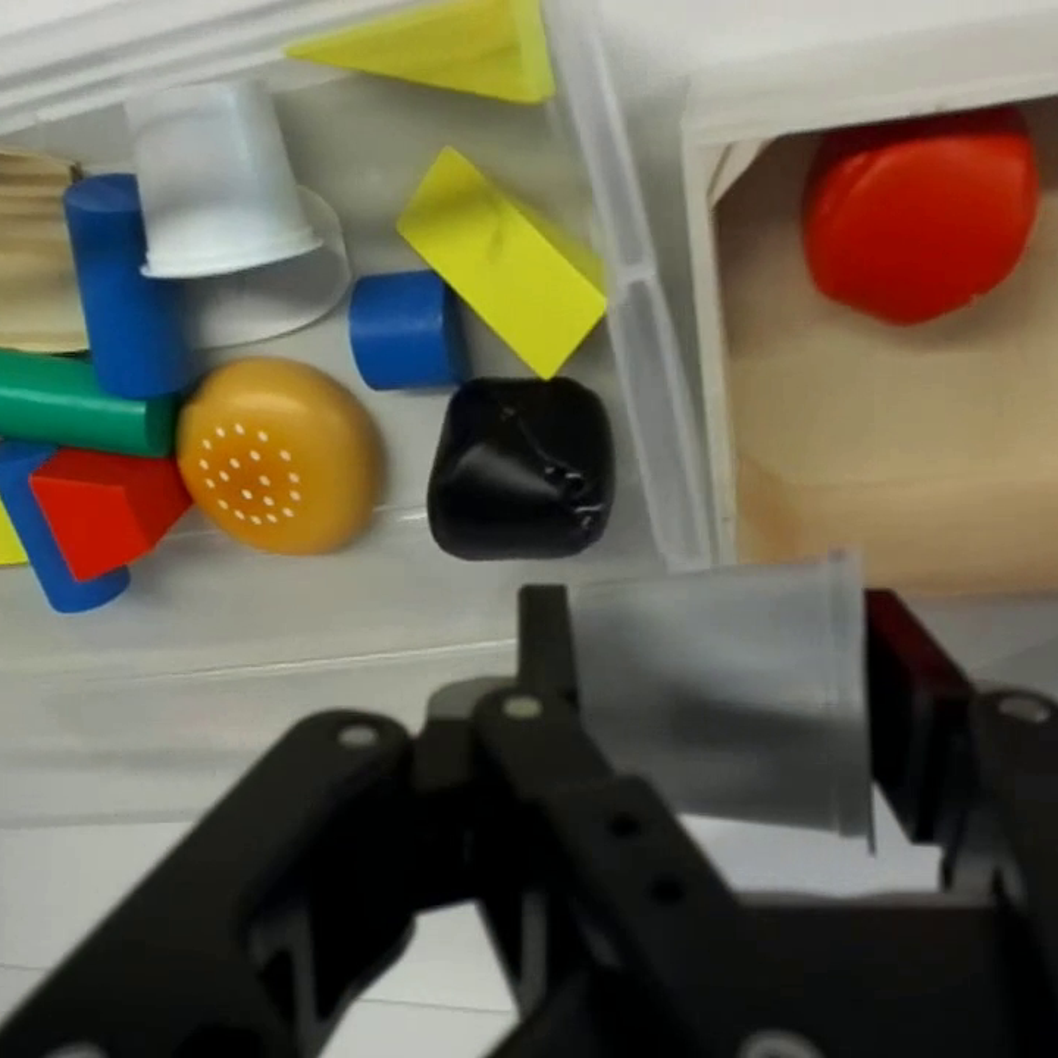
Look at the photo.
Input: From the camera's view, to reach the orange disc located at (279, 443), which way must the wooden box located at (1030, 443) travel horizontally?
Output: left
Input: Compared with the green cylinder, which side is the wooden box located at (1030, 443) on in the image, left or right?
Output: right
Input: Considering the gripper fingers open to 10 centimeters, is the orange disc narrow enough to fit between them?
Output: yes
